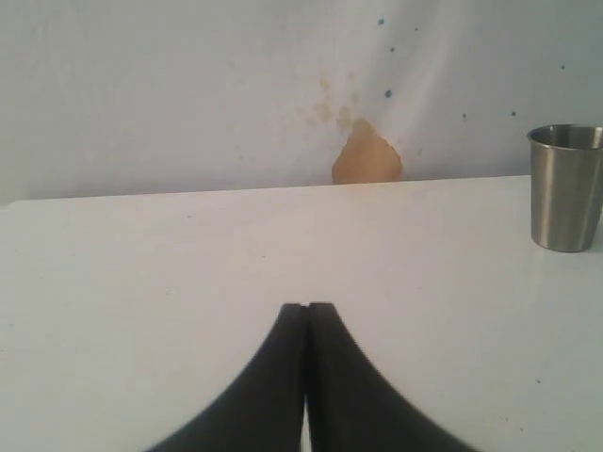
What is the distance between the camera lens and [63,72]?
734mm

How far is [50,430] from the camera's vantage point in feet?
1.084

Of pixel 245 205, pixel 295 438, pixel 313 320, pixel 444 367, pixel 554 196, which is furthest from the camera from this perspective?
pixel 245 205

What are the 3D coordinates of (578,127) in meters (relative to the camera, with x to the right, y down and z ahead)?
(0.301, -0.084, 0.508)

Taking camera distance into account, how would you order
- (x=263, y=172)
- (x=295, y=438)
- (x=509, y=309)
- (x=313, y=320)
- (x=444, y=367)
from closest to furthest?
1. (x=295, y=438)
2. (x=313, y=320)
3. (x=444, y=367)
4. (x=509, y=309)
5. (x=263, y=172)

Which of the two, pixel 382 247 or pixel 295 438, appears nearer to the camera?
pixel 295 438

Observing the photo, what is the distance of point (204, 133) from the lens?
0.762m

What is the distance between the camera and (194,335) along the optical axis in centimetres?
41.6

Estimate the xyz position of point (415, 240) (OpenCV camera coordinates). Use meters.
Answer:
(0.134, 0.042, 0.545)

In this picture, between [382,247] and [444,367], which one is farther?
[382,247]

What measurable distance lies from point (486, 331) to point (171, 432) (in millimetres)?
259

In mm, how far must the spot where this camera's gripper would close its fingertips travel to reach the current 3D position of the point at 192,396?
269

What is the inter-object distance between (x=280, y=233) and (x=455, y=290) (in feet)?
0.758

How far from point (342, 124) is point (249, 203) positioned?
7.75 inches

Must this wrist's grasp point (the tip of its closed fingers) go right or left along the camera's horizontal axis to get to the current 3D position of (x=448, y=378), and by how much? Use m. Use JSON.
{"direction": "right", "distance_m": 0.108}

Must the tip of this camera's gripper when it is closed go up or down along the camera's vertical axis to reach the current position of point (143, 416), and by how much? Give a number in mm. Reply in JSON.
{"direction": "down", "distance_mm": 120}

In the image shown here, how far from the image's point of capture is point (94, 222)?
26.33 inches

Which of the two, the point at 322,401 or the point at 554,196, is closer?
the point at 322,401

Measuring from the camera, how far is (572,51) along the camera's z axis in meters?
0.664

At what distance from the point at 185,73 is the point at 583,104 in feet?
1.972

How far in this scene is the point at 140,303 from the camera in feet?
1.542

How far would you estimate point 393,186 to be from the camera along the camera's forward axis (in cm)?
70.6

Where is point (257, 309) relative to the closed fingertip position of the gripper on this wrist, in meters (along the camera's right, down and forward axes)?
(-0.043, 0.068, 0.325)

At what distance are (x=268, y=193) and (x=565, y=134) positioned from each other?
0.405 metres

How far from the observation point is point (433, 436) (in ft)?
0.208

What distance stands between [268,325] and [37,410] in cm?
18.7

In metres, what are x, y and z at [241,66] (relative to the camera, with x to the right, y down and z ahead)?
(-0.091, -0.213, 0.713)
